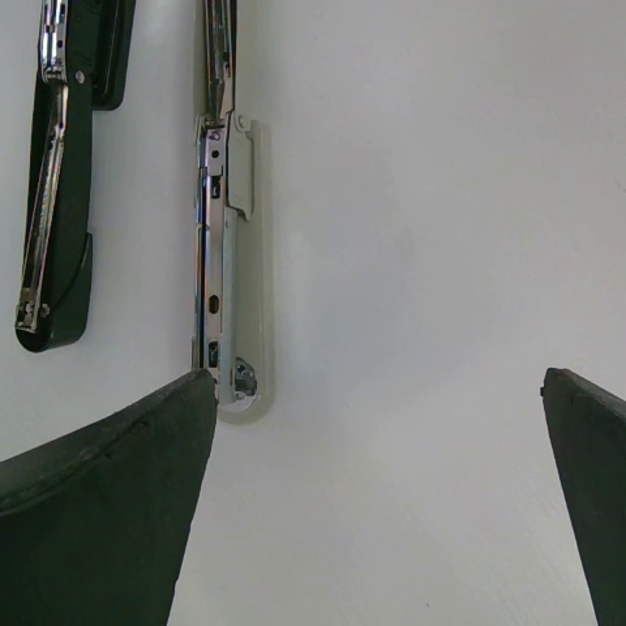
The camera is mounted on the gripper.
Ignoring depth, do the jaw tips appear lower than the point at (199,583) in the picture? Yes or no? No
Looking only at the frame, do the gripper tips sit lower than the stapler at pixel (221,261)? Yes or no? Yes
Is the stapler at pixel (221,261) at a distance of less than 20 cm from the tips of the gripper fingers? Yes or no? Yes
